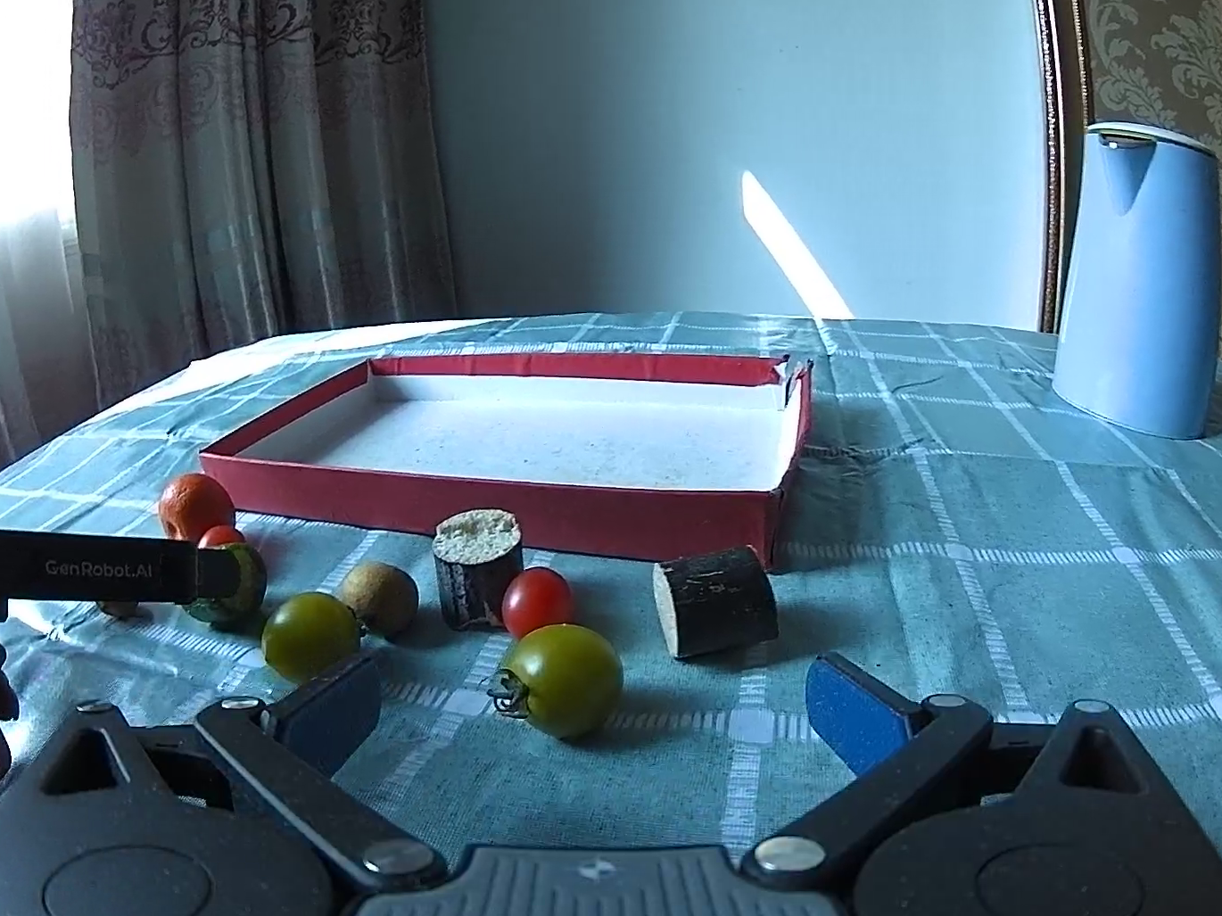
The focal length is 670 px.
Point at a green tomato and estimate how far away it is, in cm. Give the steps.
Pixel: (559, 680)
Opposite edges: (507, 654), (617, 703)
Size in pixels = √((617 − 507)² + (703 − 654)²) = 120 px
True size ≈ 3.4 cm
Distance = focal length × true size / size in pixels = 670 × 3.4 / 120 = 19.0 cm
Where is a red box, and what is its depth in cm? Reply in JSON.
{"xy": [624, 456], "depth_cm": 37.2}
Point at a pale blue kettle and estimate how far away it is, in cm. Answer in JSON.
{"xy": [1139, 326], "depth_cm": 35.0}
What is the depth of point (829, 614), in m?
0.233
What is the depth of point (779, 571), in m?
0.262
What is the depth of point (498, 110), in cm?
122.6
